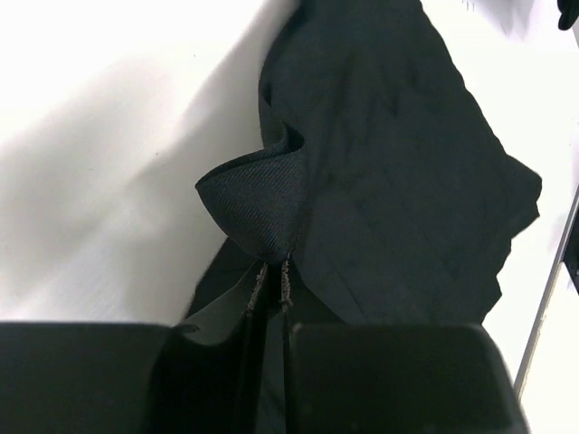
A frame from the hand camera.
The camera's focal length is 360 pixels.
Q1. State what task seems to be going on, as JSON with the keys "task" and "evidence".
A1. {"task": "picking up or folding a piece of cloth", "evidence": "the gripper's jaws are closed at a raised fold of dark fabric on a white surface"}

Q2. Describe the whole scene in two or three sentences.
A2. A piece of dark, nearly black cloth lies on a white surface, with part of it bunched up into a raised fold. The dark jaws of a gripper come in from the bottom of the view and meet at the fold. Part of a thin rod and some other dark items show along the right edge.

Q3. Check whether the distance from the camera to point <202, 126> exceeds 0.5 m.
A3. no

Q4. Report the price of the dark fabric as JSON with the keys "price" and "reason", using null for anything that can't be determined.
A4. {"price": null, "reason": "The photo can't show what the fabric cost, and no price tag is visible."}

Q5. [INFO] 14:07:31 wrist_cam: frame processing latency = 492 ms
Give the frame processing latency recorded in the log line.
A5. 492 ms

